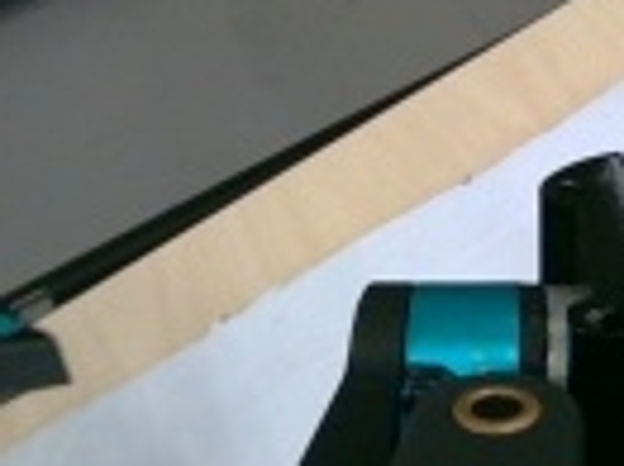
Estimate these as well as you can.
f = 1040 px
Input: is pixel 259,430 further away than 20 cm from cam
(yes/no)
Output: yes
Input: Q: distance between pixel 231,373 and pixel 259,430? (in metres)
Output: 0.035 m
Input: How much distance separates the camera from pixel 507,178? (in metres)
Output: 0.481 m
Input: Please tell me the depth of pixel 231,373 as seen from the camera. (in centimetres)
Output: 47.7 cm
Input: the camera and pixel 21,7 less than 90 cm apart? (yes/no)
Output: no
